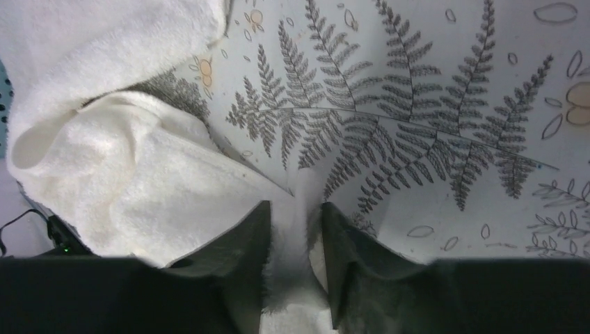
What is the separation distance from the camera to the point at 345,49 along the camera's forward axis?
0.134 meters

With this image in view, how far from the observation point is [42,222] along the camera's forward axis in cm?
61.3

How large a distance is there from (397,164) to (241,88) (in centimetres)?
10.0

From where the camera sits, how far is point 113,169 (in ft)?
0.808

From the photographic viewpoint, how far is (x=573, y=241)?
4.15 inches

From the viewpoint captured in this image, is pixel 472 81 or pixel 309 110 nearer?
pixel 472 81

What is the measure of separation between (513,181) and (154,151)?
191 mm

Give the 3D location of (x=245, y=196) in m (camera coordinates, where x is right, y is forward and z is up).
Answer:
(-0.031, 0.179, -0.015)

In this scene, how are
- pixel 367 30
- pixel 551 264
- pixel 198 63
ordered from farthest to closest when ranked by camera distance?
pixel 198 63 → pixel 367 30 → pixel 551 264

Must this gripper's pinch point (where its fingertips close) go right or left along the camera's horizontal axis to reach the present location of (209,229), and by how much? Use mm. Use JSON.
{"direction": "left", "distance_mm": 50}

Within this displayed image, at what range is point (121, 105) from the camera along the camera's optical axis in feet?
0.771

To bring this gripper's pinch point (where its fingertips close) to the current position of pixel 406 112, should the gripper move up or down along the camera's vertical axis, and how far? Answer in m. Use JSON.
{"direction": "up", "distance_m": 0.042}

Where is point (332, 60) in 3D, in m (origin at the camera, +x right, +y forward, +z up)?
(0.016, 0.139, 0.051)

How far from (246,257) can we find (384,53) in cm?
9.8

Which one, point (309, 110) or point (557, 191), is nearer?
point (557, 191)

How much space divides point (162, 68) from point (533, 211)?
20.9 cm

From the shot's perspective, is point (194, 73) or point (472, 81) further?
point (194, 73)

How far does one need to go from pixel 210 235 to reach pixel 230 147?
0.059 meters

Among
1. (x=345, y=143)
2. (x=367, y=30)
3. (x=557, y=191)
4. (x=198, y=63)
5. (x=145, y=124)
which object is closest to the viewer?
(x=557, y=191)

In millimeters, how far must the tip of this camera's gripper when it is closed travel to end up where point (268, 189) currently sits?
34

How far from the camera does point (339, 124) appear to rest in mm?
147

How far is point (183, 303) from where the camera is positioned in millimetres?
43

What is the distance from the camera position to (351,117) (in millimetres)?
142

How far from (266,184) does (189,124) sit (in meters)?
0.066

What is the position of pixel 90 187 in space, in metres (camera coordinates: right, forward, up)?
(-0.176, 0.255, -0.014)

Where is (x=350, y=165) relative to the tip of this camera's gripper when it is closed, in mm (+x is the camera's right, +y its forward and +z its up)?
(27, 0, 20)

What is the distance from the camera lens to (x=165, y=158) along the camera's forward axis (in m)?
0.193
